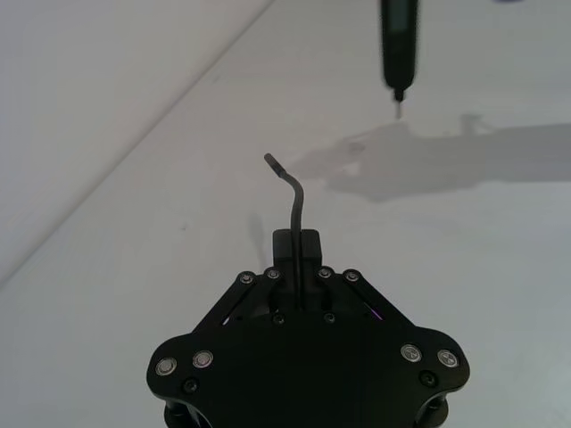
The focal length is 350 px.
Which one is more in the foreground, the surface at 23,165 or the surface at 428,278? the surface at 428,278
What distance is the surface at 380,127 from the camera at? Answer in meters. Roughly is fine. 0.38 meters
Which is closer: the surface at 244,341, the surface at 276,306? the surface at 244,341
Along the viewing direction, how far away is the surface at 413,168? Answer in meters. Roughly is fine. 0.34 meters
Roughly how far is the surface at 380,127 from the surface at 244,341 in the actual scene? Answer in meters. Roughly is fine. 0.32 meters
What's the depth to the surface at 332,317? Answer in meters. Roughly is fine. 0.12 meters
